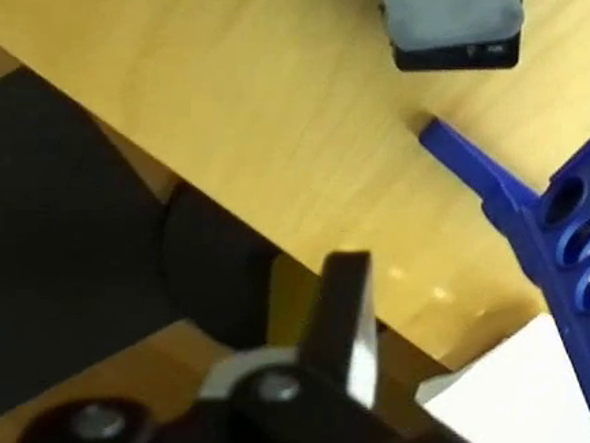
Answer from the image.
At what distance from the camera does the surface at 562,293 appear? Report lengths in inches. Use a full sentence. From where the picture was taken, the surface at 562,293 is about 14.4 in away.
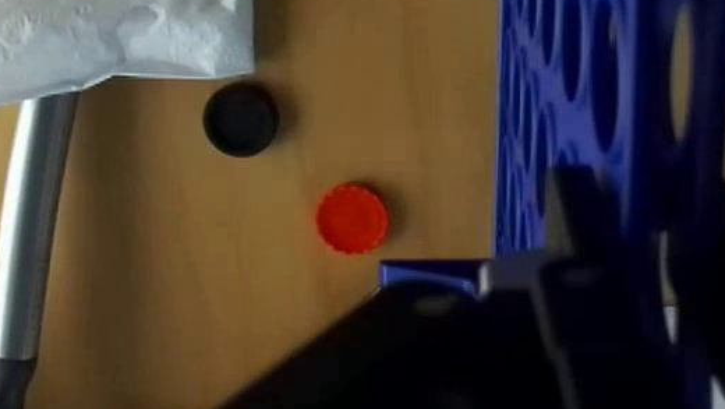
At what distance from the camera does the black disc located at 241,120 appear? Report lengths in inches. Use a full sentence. From where the picture was taken, the black disc located at 241,120 is about 16.7 in away.
